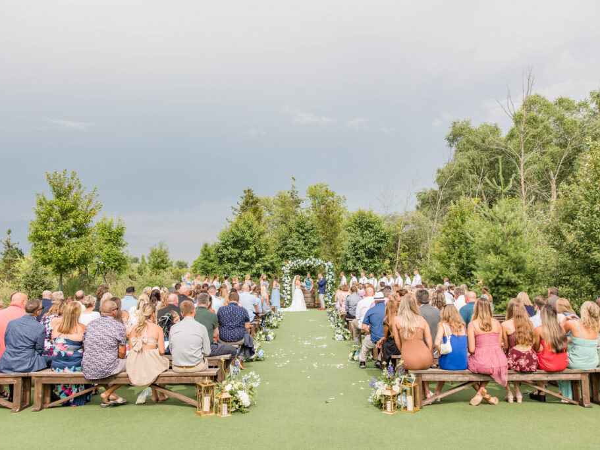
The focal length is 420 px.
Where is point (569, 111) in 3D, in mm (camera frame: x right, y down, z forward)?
(24824, -10427, 38231)

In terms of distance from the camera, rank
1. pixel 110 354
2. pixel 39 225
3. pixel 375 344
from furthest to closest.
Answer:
pixel 39 225 > pixel 375 344 > pixel 110 354

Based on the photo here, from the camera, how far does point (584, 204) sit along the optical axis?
411 inches

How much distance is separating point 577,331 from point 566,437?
1.69 meters

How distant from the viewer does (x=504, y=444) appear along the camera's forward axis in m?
4.53

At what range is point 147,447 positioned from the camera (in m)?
4.64

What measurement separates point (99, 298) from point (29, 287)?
17556mm

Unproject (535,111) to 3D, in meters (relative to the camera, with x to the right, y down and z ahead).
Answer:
(21.62, -10.38, 38.09)

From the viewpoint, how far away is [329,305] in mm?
22339

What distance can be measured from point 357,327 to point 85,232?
19.2 meters

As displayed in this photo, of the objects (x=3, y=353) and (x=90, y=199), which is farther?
(x=90, y=199)

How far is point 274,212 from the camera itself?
49.9 meters

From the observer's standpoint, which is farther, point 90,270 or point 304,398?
point 90,270

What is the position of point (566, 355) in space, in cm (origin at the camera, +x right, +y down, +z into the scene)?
(367, 180, 572)

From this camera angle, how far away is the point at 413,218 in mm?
40324

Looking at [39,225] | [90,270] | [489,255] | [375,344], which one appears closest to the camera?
[375,344]

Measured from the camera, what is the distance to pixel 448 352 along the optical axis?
5.89m

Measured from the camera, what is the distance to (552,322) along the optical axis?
5.80 metres

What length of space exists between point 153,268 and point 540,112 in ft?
145

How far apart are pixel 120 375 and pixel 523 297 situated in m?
6.74

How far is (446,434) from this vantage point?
484 cm

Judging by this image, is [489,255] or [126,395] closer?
[126,395]

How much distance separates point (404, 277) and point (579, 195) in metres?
21.1
